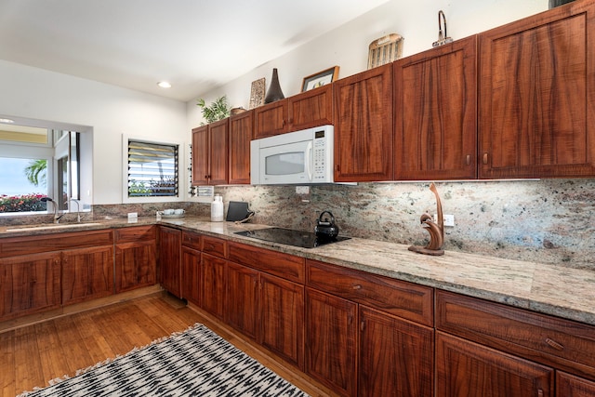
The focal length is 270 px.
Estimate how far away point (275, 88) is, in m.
2.639
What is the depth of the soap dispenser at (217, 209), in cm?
334.6
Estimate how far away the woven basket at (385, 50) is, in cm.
202.8
